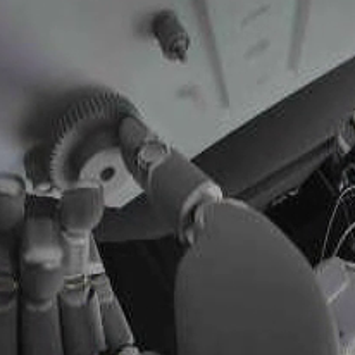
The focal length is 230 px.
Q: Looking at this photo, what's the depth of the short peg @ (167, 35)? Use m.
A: about 0.099 meters
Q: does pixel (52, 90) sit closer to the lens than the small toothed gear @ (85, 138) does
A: yes
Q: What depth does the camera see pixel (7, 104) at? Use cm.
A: about 9.3 centimeters
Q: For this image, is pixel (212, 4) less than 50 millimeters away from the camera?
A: no
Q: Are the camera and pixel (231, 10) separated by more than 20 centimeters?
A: no
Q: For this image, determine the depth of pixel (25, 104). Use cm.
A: about 9.9 centimeters
